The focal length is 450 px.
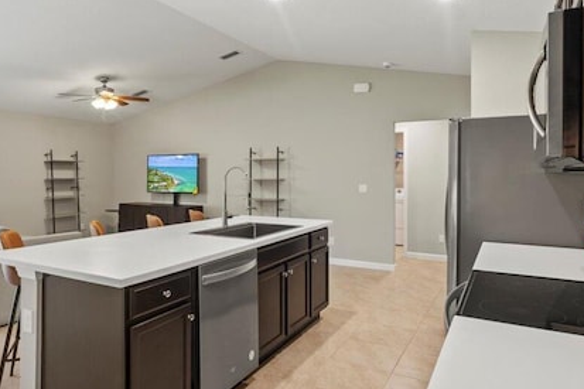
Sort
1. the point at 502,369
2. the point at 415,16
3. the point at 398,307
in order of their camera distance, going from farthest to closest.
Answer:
the point at 398,307
the point at 415,16
the point at 502,369

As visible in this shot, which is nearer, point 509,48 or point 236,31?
point 509,48

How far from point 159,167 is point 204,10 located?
415 cm

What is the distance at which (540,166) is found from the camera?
109 inches

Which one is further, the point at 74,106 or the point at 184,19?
the point at 74,106

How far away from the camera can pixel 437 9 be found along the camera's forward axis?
343cm

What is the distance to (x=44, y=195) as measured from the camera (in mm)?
7497

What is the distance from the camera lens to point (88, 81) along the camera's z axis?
6.07 m

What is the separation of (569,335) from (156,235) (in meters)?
2.58

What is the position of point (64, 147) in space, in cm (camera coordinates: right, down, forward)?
(-414, -85, 778)

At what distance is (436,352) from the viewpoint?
137 inches

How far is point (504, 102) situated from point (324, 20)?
174 cm

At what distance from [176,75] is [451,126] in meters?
4.68

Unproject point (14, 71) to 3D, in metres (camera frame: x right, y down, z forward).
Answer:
(-3.45, -1.53, 5.27)

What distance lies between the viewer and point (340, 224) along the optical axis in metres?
6.63

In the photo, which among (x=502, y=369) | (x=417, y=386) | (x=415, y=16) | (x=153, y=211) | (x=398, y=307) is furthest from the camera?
(x=153, y=211)

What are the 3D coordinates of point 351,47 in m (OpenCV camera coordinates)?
(0.67, -1.69, 5.15)

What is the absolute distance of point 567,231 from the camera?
9.07ft

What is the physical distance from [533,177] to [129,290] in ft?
7.94

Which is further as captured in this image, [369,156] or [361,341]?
[369,156]

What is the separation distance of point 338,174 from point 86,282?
16.2 feet

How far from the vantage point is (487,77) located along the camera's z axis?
3944 millimetres

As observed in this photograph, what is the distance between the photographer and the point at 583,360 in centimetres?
109
